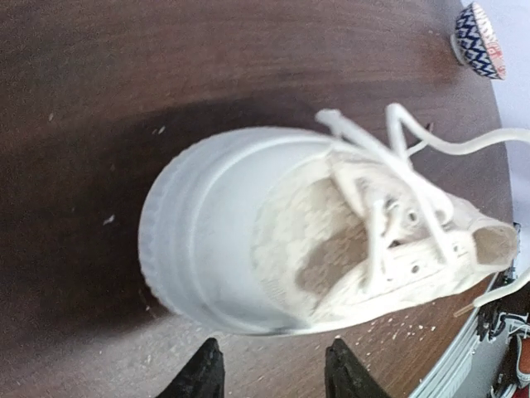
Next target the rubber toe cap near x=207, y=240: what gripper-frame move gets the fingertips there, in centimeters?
2.1 left, then 4.4 up, then 0.8 forward
